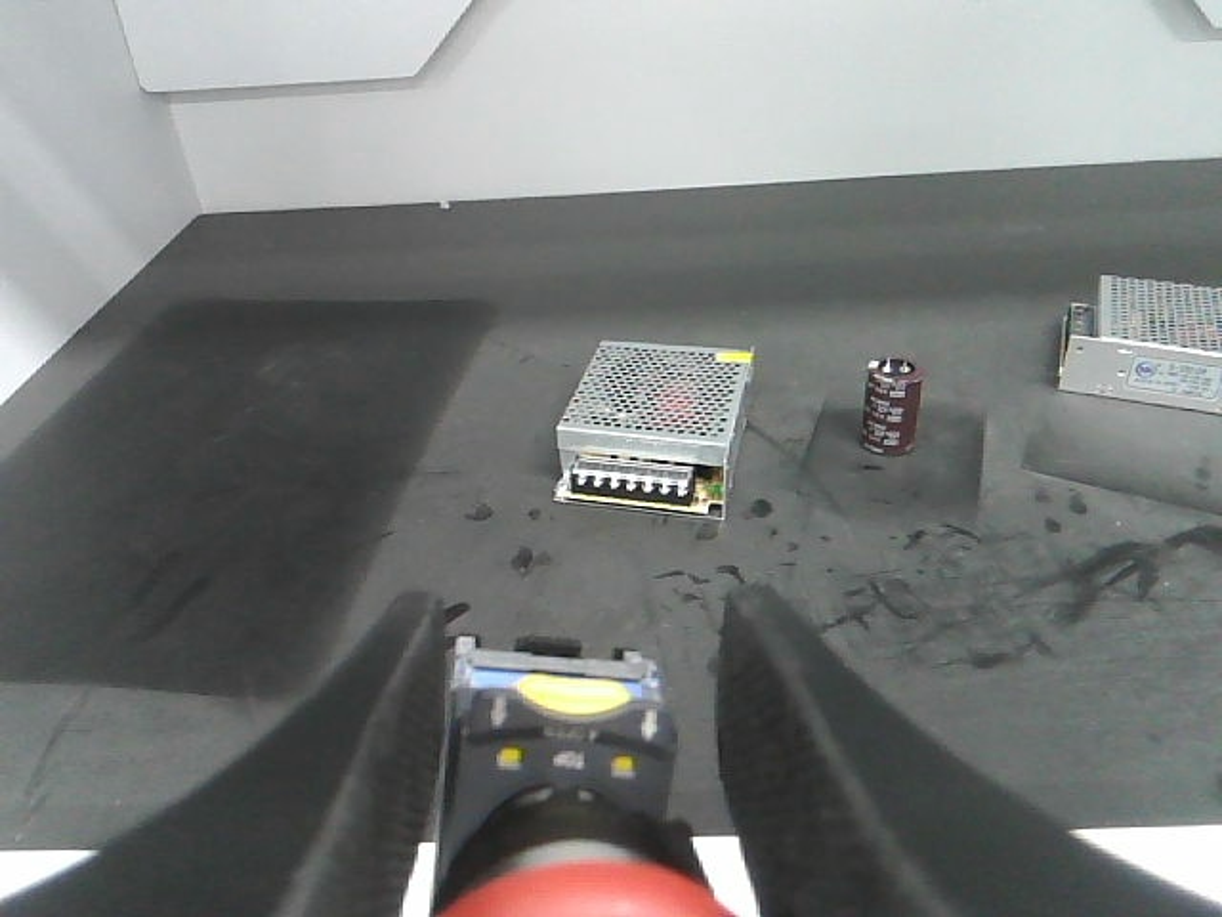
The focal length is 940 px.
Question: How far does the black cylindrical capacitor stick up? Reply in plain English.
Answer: It stands 51 millimetres high.

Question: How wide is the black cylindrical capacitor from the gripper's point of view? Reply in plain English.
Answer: My estimate is 29 millimetres.

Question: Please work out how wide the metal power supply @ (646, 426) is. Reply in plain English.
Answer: 99 millimetres

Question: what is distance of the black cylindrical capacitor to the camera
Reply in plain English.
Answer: I'd say 524 millimetres.

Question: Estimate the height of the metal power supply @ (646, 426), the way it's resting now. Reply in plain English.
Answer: Its top is 41 millimetres up.

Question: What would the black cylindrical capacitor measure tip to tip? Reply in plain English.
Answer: Approximately 55 millimetres.

